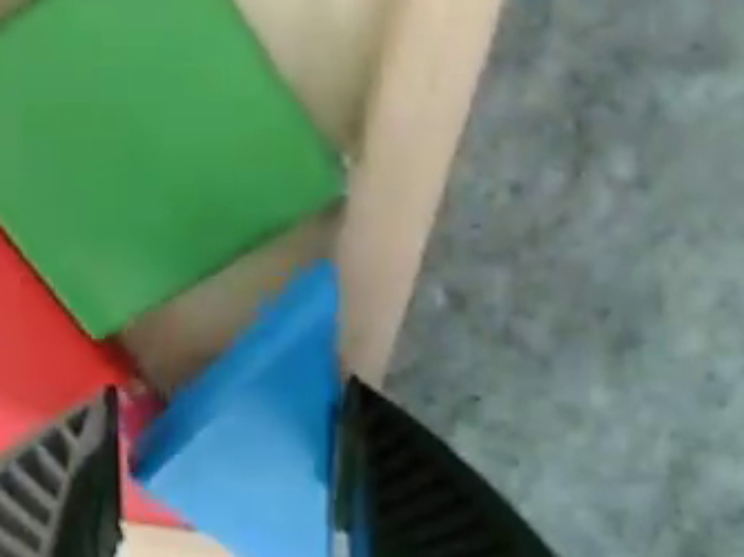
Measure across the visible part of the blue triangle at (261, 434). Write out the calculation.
Real span ≈ 2.5 cm
Edges: (144, 430), (335, 437)
Apparent span = √((335 − 144)² + (437 − 430)²) = 191 px
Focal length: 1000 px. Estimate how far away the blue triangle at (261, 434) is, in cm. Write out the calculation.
Depth = focal length × real span / apparent span = 1000 × 2.5 / 191 = 13.1 cm
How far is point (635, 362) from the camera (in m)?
0.14
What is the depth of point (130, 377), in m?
0.13
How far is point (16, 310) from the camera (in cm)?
12.3
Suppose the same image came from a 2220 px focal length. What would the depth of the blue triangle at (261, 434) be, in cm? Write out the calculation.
Depth = focal length × real span / apparent span = 2220 × 2.5 / 191 = 29.1 cm
